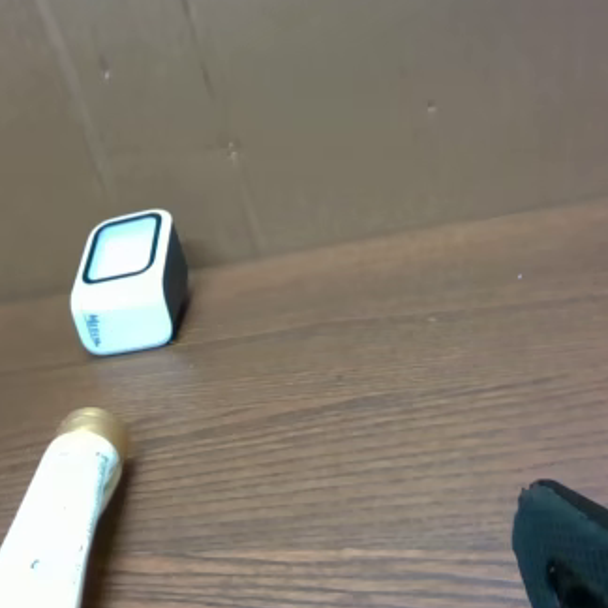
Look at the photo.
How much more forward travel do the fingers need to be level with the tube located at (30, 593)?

13 cm

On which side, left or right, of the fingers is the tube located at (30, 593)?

left

